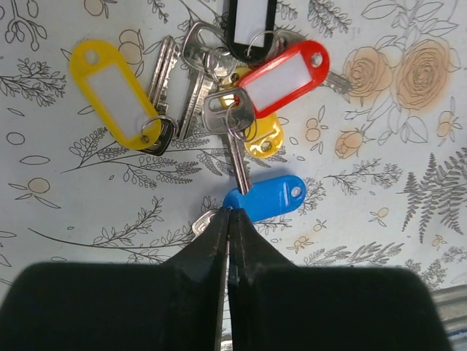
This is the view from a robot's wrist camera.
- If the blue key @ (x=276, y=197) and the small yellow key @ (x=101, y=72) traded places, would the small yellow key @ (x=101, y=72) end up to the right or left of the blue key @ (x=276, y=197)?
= right
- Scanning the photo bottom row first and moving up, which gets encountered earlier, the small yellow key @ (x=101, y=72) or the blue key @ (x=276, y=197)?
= the blue key
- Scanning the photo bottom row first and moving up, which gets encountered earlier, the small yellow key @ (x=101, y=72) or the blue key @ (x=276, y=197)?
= the blue key
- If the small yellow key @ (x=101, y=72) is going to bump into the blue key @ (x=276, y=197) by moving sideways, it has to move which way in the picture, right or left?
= right
